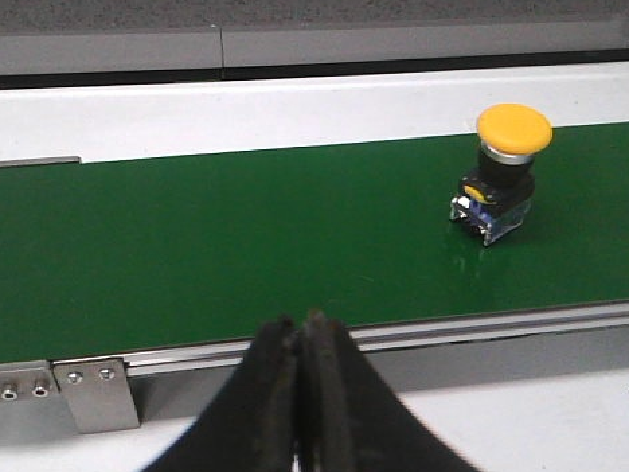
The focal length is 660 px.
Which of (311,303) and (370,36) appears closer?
(311,303)

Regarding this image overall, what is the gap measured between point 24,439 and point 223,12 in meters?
0.363

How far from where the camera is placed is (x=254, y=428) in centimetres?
8.0

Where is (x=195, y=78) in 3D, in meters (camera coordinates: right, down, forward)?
(-0.110, -0.146, 0.605)

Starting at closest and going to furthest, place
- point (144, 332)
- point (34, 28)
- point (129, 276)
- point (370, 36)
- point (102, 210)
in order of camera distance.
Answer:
point (144, 332) → point (129, 276) → point (102, 210) → point (34, 28) → point (370, 36)

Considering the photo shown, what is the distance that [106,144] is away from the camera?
539mm

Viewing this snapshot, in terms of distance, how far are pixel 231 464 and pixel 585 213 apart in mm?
377

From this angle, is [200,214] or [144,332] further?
[200,214]

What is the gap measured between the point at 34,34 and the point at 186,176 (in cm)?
24.5

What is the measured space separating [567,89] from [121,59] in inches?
16.08

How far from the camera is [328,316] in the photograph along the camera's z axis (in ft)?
1.137

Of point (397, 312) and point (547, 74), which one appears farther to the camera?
point (547, 74)

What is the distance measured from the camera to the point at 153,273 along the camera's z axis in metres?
0.362

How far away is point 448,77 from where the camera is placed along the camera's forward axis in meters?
0.623

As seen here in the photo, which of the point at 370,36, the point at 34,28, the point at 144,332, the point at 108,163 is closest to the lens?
the point at 144,332

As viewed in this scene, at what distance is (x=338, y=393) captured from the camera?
0.089m

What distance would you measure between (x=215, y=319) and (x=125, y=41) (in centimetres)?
33.0

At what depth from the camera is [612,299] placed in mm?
360

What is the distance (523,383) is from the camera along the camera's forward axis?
403mm

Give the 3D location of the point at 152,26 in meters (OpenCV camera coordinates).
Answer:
(-0.138, -0.179, 0.555)

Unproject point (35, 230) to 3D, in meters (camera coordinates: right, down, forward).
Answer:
(-0.162, -0.003, 0.380)

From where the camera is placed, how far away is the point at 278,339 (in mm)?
107

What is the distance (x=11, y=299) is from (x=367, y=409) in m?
0.310
